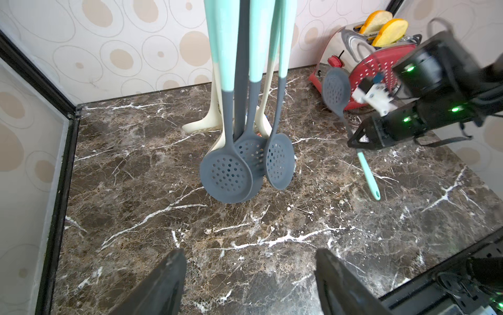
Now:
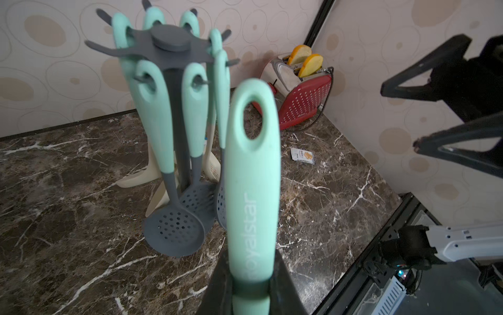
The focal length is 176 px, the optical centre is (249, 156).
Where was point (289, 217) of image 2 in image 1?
[342, 202]
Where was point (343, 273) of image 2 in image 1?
[407, 279]
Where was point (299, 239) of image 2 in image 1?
[353, 227]
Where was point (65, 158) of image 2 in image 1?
[148, 116]
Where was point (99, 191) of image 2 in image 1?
[168, 145]
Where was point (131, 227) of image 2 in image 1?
[189, 177]
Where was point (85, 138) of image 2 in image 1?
[163, 103]
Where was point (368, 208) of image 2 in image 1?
[454, 214]
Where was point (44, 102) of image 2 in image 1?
[139, 71]
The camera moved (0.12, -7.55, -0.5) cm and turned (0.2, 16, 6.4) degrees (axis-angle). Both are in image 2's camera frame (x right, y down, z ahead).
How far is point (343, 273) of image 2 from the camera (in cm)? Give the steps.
Same point in image 1: (407, 279)
Lens distortion: small, but non-square pixels can throw off triangulation
Depth ≈ 47.8 cm
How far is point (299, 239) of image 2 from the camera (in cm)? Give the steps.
Same point in image 1: (353, 227)
Lens distortion: small, but non-square pixels can throw off triangulation
Depth ≈ 49.4 cm
